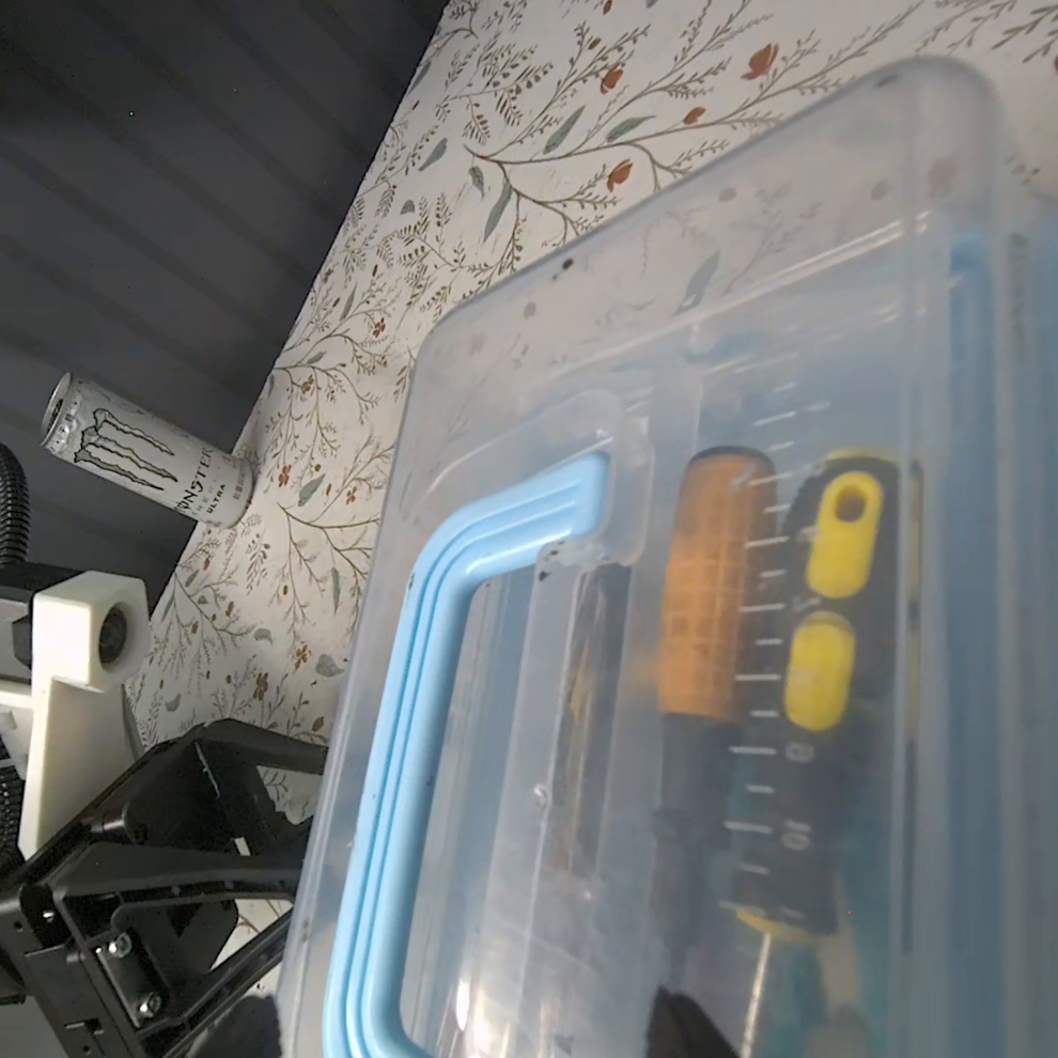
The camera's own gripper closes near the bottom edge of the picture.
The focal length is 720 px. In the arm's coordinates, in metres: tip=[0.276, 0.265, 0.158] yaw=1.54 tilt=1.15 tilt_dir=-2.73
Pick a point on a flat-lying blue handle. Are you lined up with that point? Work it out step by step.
Flat-lying blue handle: at (400, 778)
Spot straight below the gripper: (846, 1036)
Gap right in the picture: about -0.049 m
Gap up in the picture: about 0.050 m
Picture right, in the arm's axes = (cos(yaw), sin(yaw)) = (cos(1.54), sin(1.54)) = (0.031, 1.000)
Picture up, in the arm's axes = (-sin(yaw), cos(yaw)) = (-1.000, 0.031)
Move = gap right * picture right + gap up * picture up = -0.049 * (0.031, 1.000) + 0.050 * (-1.000, 0.031) = (-0.052, -0.047) m
Target = tip + move = (0.276, 0.265) + (-0.052, -0.047) = (0.224, 0.218) m
Distance to move = sqrt((-0.052)^2 + (-0.047)^2) = 0.070 m
Lined up (within 0.02 m)? 0.070 >= 0.02, so no
